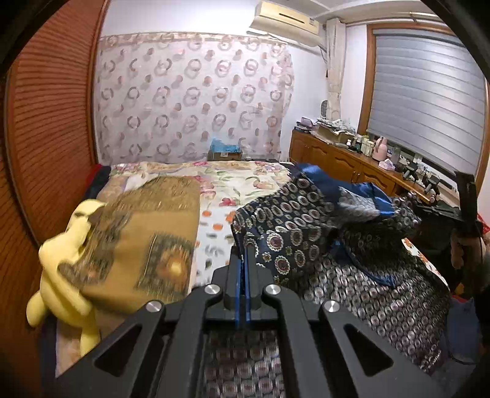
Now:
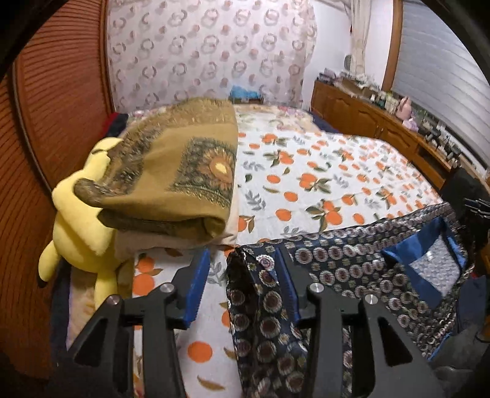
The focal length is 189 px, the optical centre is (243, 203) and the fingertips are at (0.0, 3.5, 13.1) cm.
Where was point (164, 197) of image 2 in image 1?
[128, 296]
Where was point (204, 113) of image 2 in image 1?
[169, 197]
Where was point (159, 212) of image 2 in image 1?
[126, 308]
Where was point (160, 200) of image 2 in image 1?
[125, 300]
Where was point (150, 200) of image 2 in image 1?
[118, 298]
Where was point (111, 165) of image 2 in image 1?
[90, 241]
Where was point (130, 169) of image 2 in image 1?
[103, 256]
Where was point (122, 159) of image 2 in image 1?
[98, 241]
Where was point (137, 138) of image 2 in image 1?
[110, 221]
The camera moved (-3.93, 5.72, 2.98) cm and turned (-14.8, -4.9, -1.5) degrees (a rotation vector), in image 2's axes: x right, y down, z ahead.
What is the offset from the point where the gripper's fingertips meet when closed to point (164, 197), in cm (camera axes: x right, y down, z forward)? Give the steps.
Match in image 1: (128, 296)
Lens distortion: too large to triangulate
Depth ≈ 15.3 cm
Right of the camera ≈ -6.8 cm
Down from the camera ≈ -0.6 cm
From the fingertips = (right, down, depth) - fingertips = (-6.8, -0.6, 15.3) - (0.0, 3.5, 13.1) = (-6.8, -4.1, 2.2) cm
If I closed now, would that point be between the fingertips? no
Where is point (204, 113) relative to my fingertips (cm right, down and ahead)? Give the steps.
Match in image 1: (169, 197)
Lens distortion: too large to triangulate
Depth ≈ 30.0 cm
Right of the camera ≈ -6.8 cm
Down from the camera ≈ -15.9 cm
From the fingertips = (right, down, depth) - fingertips = (-6.8, -15.9, 30.0) - (0.0, 3.5, 13.1) = (-6.8, -19.4, 16.9) cm
If I closed now, would that point be between the fingertips? no
